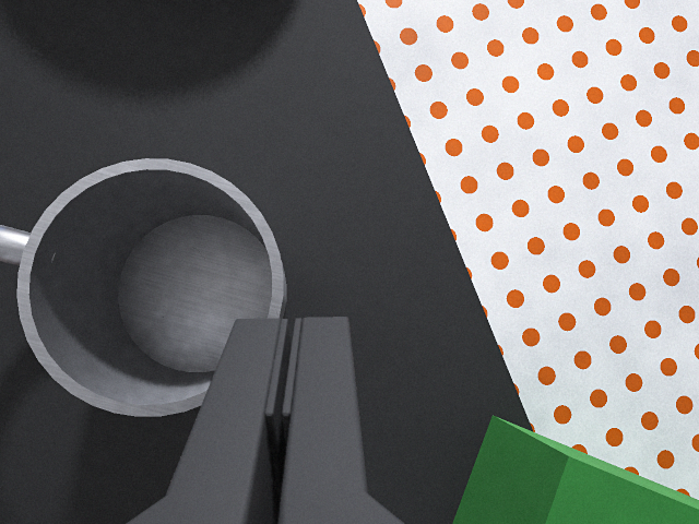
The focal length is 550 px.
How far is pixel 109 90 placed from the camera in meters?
0.223

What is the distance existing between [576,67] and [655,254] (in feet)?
0.297

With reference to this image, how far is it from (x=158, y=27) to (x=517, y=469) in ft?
0.725

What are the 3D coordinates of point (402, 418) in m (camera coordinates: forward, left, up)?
(0.224, -0.022, -0.064)

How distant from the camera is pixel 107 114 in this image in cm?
22.2

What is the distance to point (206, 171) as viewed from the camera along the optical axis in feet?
0.487

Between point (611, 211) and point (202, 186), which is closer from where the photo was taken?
point (202, 186)

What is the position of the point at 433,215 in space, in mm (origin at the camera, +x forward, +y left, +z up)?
(233, -35, 20)

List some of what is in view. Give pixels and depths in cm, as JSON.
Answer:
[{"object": "mug", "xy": [143, 283], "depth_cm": 21.4}]

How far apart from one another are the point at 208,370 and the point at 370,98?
0.131 metres

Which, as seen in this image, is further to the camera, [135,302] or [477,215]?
[477,215]

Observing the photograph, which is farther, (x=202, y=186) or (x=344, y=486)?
(x=202, y=186)

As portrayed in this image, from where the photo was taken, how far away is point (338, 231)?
22.8 cm

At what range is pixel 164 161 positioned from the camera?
14.8 centimetres

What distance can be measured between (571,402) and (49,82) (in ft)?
0.828

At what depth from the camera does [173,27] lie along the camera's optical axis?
0.228 m

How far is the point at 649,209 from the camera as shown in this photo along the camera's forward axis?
244 mm

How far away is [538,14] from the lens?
0.807 ft
